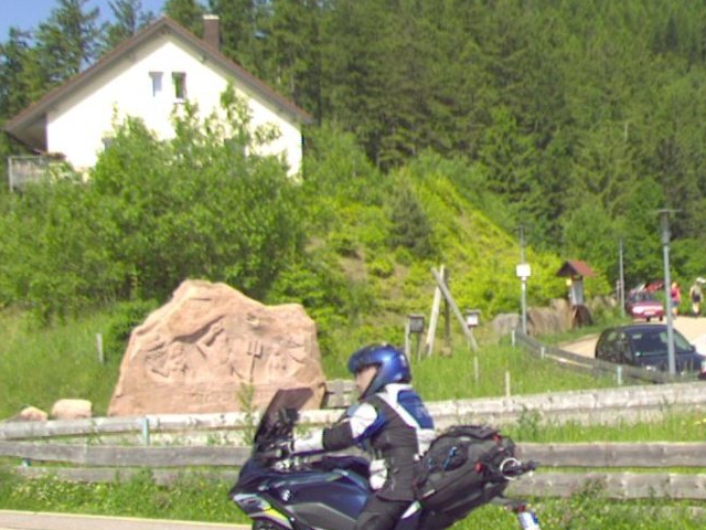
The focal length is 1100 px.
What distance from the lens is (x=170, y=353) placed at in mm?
18864

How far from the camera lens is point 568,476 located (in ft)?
16.9

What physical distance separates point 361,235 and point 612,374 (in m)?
18.9

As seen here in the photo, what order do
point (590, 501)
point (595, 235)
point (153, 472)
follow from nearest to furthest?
point (590, 501) → point (153, 472) → point (595, 235)

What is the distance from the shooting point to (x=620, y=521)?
518 centimetres

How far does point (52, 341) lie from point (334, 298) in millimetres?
8947

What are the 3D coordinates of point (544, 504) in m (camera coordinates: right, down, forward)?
(0.93, 1.12, 5.18)

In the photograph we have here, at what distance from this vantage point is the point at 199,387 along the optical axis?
1897 centimetres

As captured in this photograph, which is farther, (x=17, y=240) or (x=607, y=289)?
(x=607, y=289)

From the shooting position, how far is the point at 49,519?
11643mm

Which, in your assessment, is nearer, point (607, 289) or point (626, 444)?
point (626, 444)

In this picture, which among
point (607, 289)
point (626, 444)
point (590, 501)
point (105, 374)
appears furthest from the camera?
point (607, 289)

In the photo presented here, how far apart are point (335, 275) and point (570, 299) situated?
10.2m

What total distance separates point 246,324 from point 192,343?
3.32ft

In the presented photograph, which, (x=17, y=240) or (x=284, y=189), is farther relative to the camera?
(x=17, y=240)

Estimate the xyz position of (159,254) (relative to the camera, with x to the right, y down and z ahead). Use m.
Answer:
(-4.50, -0.21, 26.83)

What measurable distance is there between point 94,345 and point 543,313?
763 inches

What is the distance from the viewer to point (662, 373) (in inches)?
762

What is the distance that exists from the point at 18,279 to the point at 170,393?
1379cm

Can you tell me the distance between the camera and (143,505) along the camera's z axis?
11.4 meters

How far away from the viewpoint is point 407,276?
123 ft

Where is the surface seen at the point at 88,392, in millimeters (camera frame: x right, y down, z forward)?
(-4612, 2215, 19978)

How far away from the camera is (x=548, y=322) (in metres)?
36.8
